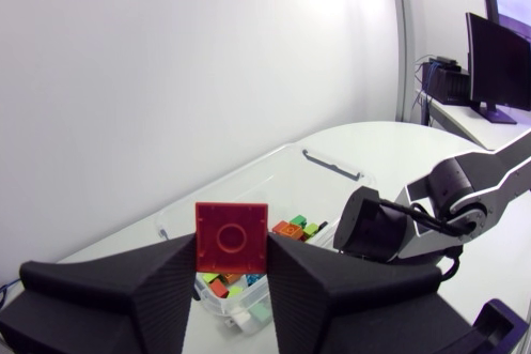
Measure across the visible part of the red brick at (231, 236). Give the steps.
True size: about 3.1 cm
Edges: (231, 203), (231, 273)
Apparent size = 273 - 203 = 70 px
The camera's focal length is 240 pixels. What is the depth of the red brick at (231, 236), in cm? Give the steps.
Distance from the camera = focal length * true size / apparent size = 240 * 3.1 / 70 = 10.6 cm
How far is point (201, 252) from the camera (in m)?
0.10
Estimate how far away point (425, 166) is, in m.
0.55
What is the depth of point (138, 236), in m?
0.56
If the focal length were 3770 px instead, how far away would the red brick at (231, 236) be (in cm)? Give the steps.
Distance from the camera = focal length * true size / apparent size = 3770 * 3.1 / 70 = 167.0 cm
